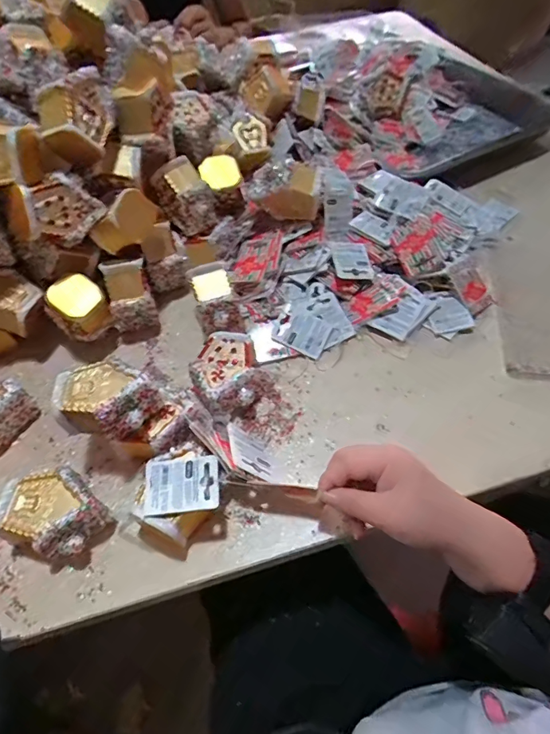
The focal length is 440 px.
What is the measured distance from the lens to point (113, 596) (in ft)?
1.158

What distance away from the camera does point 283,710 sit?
39.5 cm

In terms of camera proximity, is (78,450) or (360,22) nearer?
(78,450)

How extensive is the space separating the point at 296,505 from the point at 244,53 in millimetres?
631

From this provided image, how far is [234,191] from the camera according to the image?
564 millimetres

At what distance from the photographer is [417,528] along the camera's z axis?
1.047 feet

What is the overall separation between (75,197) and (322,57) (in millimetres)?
615

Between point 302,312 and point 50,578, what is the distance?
346 mm

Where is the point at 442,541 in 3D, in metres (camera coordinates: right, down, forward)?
(0.122, 0.128, 0.318)

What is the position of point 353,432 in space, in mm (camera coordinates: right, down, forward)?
(77, 63, 425)

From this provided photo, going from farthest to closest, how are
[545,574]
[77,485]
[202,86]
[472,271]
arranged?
[202,86]
[472,271]
[77,485]
[545,574]

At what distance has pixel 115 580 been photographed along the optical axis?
0.360m

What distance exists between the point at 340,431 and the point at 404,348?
12.4cm

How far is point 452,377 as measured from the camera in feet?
1.492

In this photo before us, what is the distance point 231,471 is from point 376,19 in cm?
111.9

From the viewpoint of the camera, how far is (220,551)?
14.48 inches

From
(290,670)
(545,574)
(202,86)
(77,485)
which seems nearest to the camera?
(545,574)

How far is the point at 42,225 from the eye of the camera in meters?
0.417

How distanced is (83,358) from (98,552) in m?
0.228

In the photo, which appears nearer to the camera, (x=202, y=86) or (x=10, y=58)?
(x=10, y=58)

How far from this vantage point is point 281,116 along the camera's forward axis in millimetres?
638

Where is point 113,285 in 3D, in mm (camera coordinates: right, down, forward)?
(-176, -88, 473)
